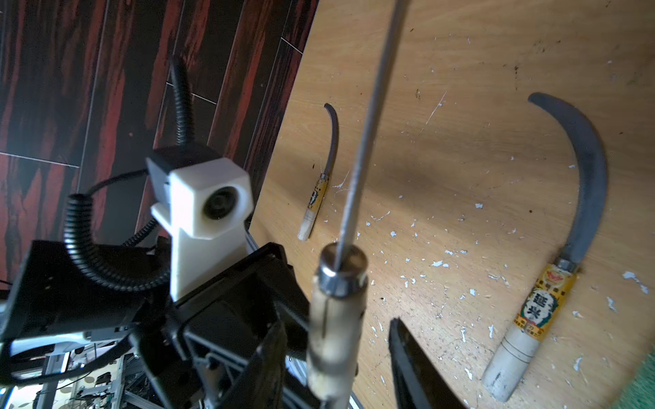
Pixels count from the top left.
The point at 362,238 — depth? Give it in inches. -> 15.0 in
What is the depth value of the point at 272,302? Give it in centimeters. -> 14.1 cm
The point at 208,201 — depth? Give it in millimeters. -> 109 mm
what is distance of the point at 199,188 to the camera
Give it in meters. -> 0.102 m
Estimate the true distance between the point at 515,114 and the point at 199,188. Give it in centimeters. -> 31.3 cm
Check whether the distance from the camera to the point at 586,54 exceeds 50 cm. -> no
